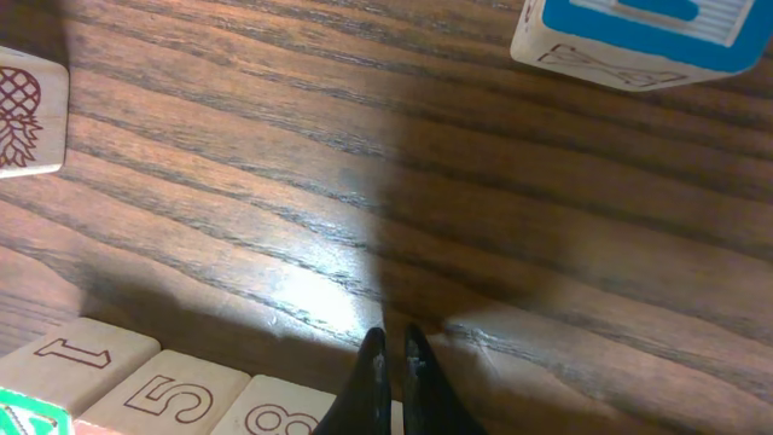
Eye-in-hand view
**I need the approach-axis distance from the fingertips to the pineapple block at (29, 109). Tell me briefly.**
Around 2.7 cm to go.

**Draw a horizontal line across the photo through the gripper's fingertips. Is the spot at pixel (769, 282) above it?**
Yes.

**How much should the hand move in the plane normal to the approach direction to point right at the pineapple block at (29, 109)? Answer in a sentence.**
It's 8.8 cm left and 5.5 cm up in the gripper's frame.

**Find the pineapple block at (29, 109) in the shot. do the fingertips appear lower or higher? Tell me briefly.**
In the shot, the fingertips appear lower than the pineapple block at (29, 109).

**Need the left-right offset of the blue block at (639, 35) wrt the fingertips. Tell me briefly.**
Something like 3.7 cm right.

